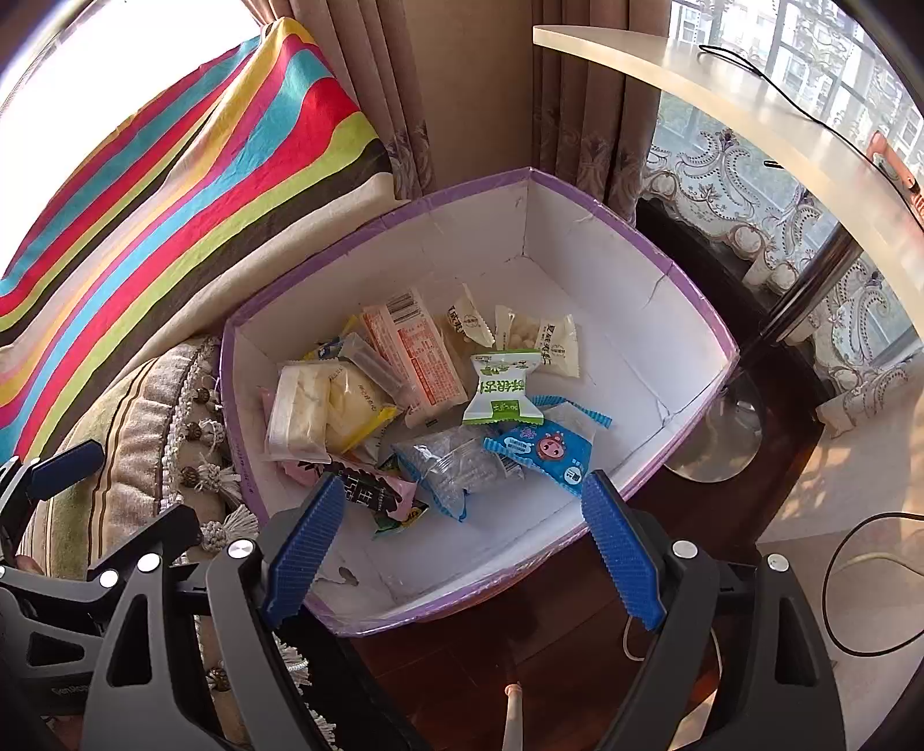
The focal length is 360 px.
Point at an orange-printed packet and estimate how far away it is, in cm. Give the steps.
Position in the image: (405, 337)
Edge pixels: (390, 299), (438, 414)
Size in the image = √((438 − 390)² + (414 − 299)²) = 125 px
Real size ≈ 10.0 cm
Depth = focal length × real size / size in the image = 360 × 10.0 / 125 = 28.8 cm
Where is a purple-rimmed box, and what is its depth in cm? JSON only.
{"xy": [534, 246], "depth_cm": 35.1}
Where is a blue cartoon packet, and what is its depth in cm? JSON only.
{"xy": [556, 447], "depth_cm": 23.8}
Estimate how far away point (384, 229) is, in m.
0.268
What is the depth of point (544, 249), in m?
0.342
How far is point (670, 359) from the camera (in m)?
0.259
